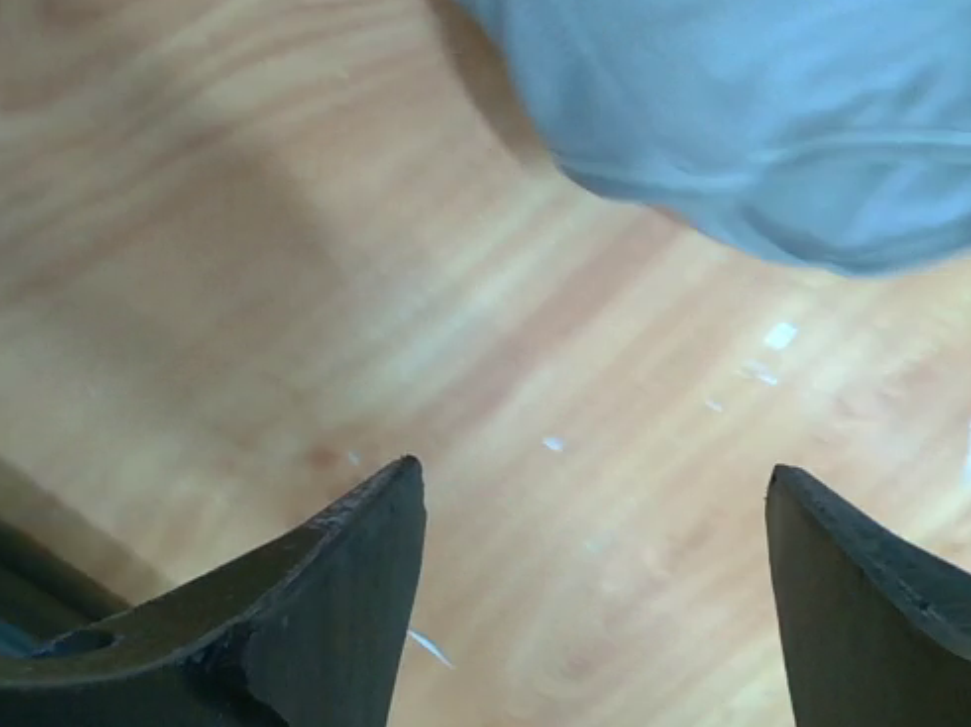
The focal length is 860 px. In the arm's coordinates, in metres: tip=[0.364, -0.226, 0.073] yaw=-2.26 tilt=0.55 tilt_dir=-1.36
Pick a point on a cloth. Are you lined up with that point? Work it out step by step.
Cloth: pixel (817, 68)
Going straight down, the gripper lands at: (495, 332)
Offset right in the image ≈ 0.078 m
Offset up in the image ≈ 0.058 m
Image right, in the arm's axes = (cos(yaw), sin(yaw)) = (cos(-2.26), sin(-2.26)) = (-0.636, -0.772)
Image up, in the arm's axes = (-sin(yaw), cos(yaw)) = (0.772, -0.636)
Move = offset right × image right + offset up × image up = 0.078 × (-0.636, -0.772) + 0.058 × (0.772, -0.636) = (-0.005, -0.097) m
Goal = tip + move = (0.364, -0.226) + (-0.005, -0.097) = (0.359, -0.323) m
Distance to move = √((-0.005)² + (-0.097)²) = 0.097 m
Lined up (within 0.02 m)? 0.097 ≥ 0.02, so no
